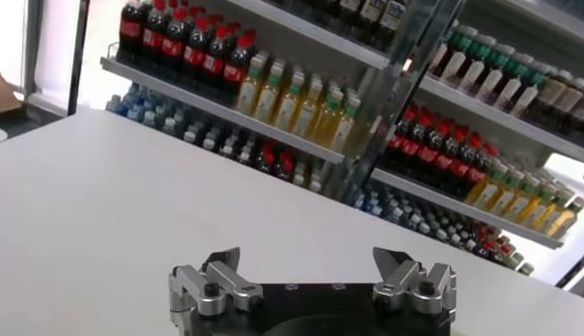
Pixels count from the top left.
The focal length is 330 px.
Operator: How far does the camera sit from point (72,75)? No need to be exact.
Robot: 1015 mm
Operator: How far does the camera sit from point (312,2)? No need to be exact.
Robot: 1062 mm
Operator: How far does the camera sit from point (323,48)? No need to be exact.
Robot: 1355 mm
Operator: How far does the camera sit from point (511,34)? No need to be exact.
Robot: 1328 mm
